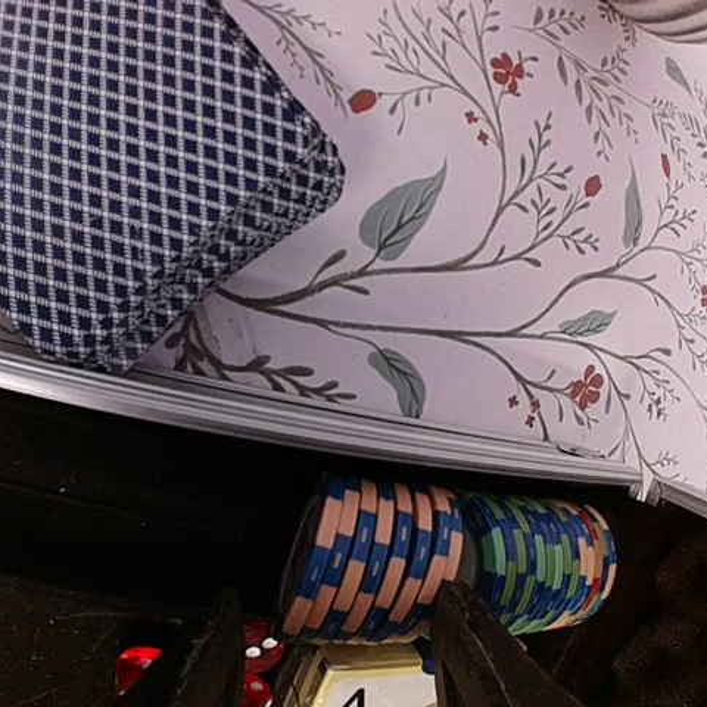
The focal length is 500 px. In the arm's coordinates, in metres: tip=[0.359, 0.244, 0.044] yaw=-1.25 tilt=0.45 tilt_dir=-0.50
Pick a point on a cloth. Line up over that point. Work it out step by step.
Cloth: at (108, 153)
Where the gripper would land: (337, 607)
Offset right in the image ≈ -0.037 m
Offset up in the image ≈ 0.088 m
Image right, in the arm's axes = (cos(yaw), sin(yaw)) = (cos(-1.25), sin(-1.25)) = (0.315, -0.949)
Image up, in the arm's axes = (-sin(yaw), cos(yaw)) = (0.949, 0.315)
Move = offset right * image right + offset up * image up = -0.037 * (0.315, -0.949) + 0.088 * (0.949, 0.315) = (0.072, 0.063) m
Goal = tip + move = (0.359, 0.244) + (0.072, 0.063) = (0.431, 0.307) m
Length of the move = sqrt(0.072^2 + 0.063^2) = 0.096 m
Already lined up (within 0.02 m)? 0.096 >= 0.02, so no
